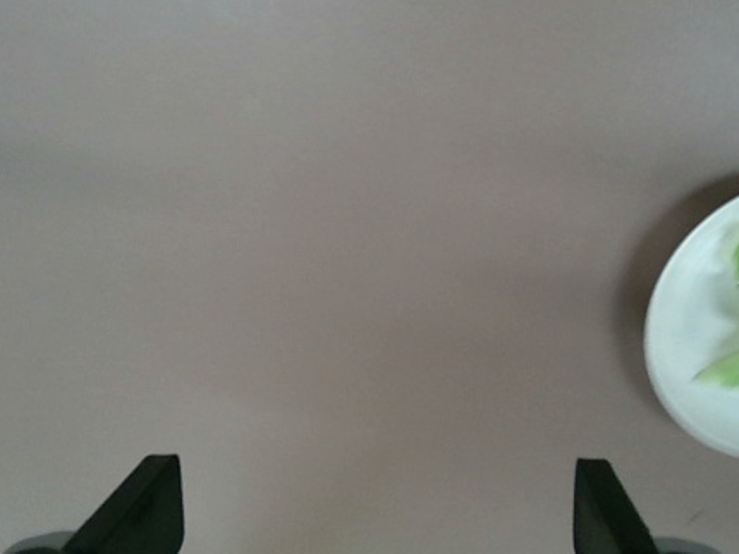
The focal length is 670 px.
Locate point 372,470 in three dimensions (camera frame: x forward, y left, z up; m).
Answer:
(0.578, -0.003, -0.164)

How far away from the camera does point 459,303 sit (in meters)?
0.519

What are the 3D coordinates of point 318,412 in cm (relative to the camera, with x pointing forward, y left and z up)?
(56.5, 4.1, -11.1)

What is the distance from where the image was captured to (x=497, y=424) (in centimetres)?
55.0

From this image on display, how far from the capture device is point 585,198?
0.481 metres

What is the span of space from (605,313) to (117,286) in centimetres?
38.6

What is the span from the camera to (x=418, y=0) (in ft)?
1.473

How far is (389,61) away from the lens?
18.27 inches

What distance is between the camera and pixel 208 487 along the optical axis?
0.601 m

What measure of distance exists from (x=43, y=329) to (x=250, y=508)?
0.757 feet

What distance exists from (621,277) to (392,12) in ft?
0.850

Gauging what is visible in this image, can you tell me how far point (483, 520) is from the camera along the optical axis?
583 millimetres

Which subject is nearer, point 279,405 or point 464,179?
point 464,179

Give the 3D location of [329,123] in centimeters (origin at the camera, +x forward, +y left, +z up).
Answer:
(48.3, 2.9, 11.2)

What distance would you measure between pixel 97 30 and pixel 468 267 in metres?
0.321

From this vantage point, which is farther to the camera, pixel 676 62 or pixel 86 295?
pixel 86 295

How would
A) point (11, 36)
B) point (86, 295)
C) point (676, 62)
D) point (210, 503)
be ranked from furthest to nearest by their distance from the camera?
point (210, 503), point (86, 295), point (11, 36), point (676, 62)

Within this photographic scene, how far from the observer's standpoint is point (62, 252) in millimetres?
543

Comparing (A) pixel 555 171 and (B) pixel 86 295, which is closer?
(A) pixel 555 171

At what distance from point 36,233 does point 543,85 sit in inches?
15.94

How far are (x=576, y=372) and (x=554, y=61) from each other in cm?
24.3

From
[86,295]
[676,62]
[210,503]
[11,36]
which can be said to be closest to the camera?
[676,62]

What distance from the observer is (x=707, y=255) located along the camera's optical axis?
1.556 feet
